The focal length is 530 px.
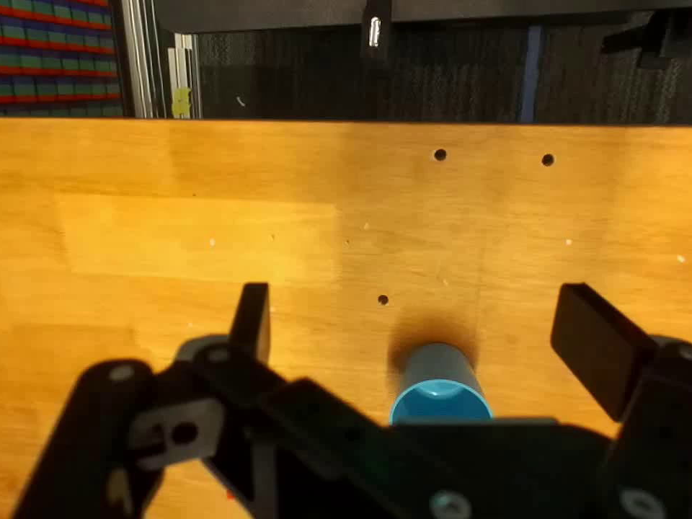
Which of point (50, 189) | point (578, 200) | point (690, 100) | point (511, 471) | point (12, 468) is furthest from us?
point (690, 100)

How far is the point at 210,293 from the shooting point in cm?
49.3

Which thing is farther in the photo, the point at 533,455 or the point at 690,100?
the point at 690,100

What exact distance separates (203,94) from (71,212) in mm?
749

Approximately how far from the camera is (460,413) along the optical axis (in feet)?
1.513

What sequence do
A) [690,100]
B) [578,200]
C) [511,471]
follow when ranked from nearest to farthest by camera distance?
1. [511,471]
2. [578,200]
3. [690,100]

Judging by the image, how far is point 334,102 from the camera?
1.130m

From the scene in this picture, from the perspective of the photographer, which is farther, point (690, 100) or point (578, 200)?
point (690, 100)

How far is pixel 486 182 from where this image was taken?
0.430m

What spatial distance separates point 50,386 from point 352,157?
41.3 centimetres

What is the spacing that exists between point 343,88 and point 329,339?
0.765 metres

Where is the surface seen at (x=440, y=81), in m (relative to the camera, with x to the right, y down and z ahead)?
(0.189, -0.361, 1.080)

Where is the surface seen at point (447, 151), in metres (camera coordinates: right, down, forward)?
(0.081, -0.087, 0.428)

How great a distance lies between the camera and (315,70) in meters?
1.114

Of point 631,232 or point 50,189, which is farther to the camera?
point 50,189

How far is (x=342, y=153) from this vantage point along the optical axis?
17.35 inches

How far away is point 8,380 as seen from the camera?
0.567 meters

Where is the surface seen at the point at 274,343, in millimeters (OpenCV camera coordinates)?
(-68, 80, 499)

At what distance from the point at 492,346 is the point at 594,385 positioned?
1.116 feet

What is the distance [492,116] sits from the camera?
42.82 inches

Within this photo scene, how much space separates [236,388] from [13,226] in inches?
20.34

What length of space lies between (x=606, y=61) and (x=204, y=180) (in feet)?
2.908

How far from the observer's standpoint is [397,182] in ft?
1.445
